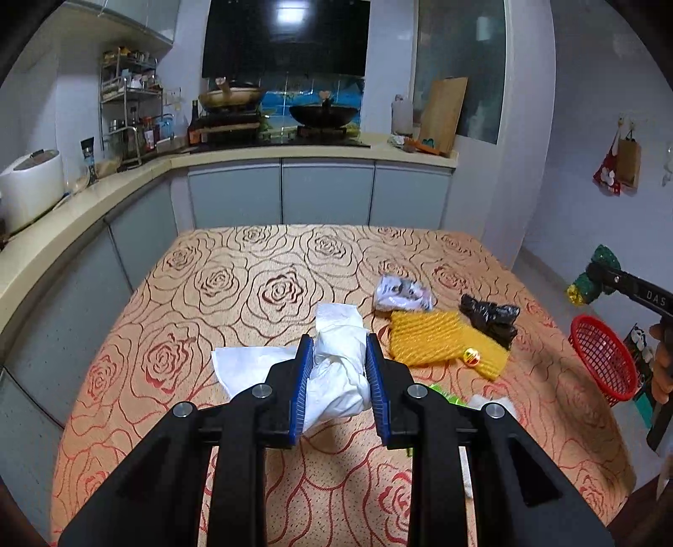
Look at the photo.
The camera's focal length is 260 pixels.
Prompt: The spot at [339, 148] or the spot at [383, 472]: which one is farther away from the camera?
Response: Between the spot at [339, 148] and the spot at [383, 472], the object deeper in the scene is the spot at [339, 148].

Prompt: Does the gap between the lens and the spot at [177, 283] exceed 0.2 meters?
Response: yep

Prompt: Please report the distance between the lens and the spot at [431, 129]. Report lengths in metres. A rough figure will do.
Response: The distance between the lens and the spot at [431, 129] is 1.04 meters.

